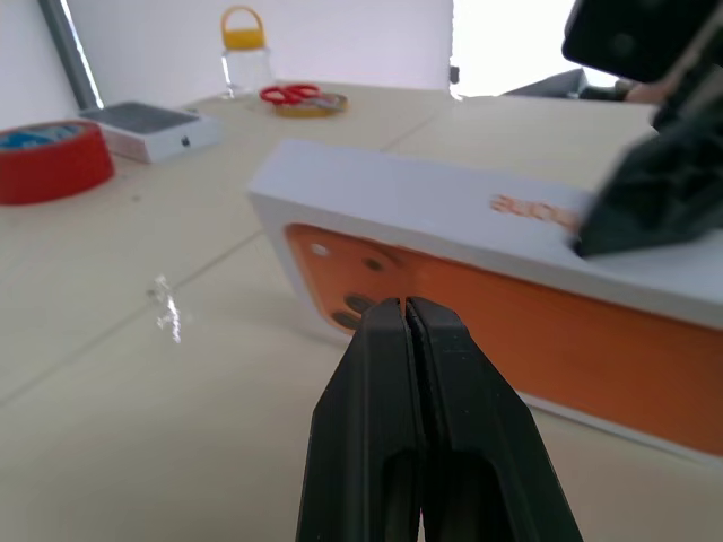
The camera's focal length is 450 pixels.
Comparing how far the surface at 661,295 and the surface at 20,131 are from the camera, the nearer is the surface at 661,295.
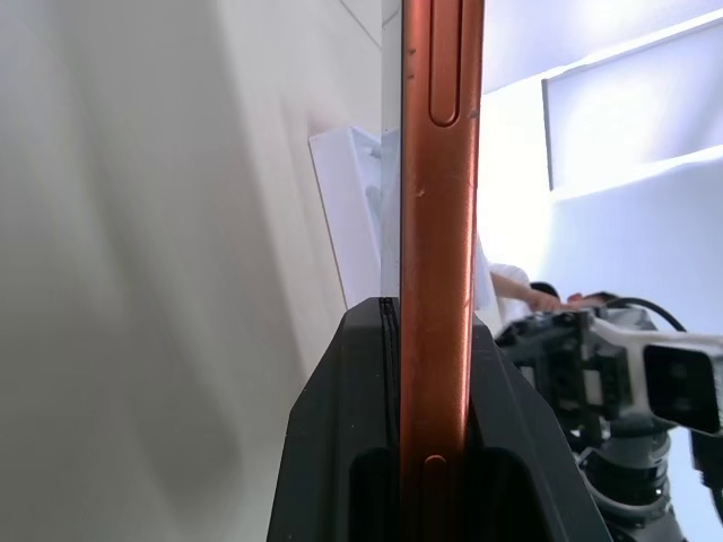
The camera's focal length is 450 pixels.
Comparing how far the surface at 299,162 and the surface at 546,352 are from the camera, the nearer is the surface at 299,162.
